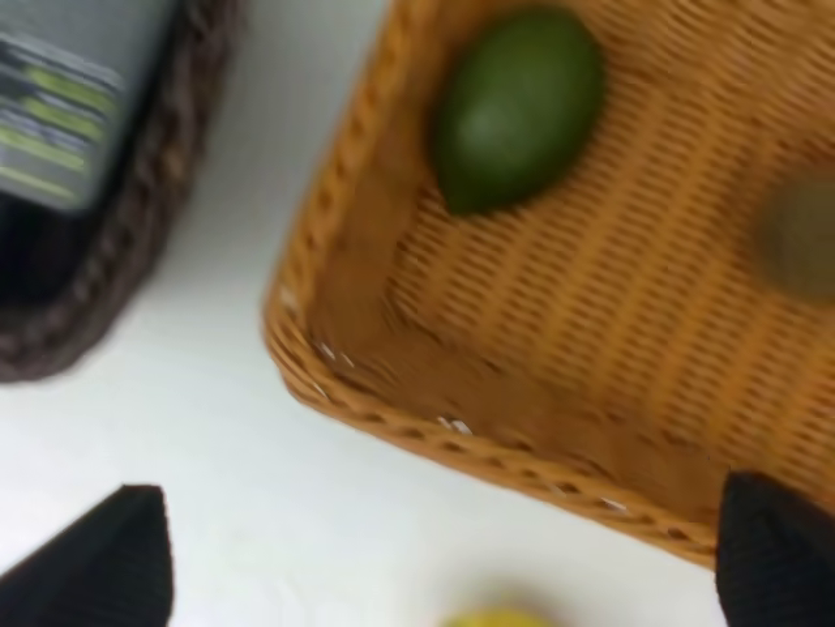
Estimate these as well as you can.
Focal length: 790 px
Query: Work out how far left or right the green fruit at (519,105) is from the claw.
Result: About 1.5 in to the right, I think.
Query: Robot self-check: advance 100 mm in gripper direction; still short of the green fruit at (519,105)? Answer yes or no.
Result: Yes
